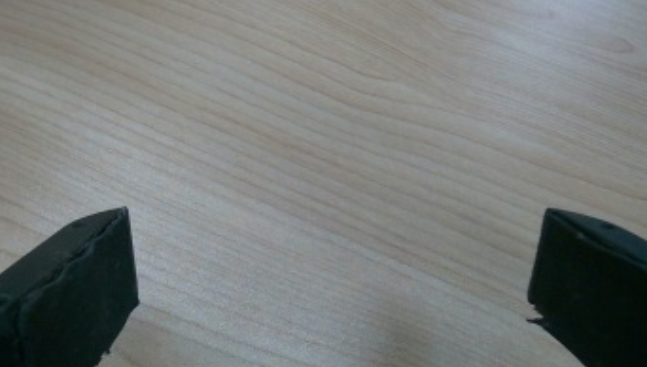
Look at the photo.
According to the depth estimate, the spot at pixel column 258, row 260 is 0.12 m from the camera.
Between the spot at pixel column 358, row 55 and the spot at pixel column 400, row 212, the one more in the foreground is the spot at pixel column 400, row 212.
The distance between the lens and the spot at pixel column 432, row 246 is 0.14 m.
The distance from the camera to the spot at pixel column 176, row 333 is 0.11 m.
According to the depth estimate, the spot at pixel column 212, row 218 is 0.13 m from the camera.
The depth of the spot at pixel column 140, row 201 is 0.12 m.
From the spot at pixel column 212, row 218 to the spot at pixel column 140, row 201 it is 0.02 m.
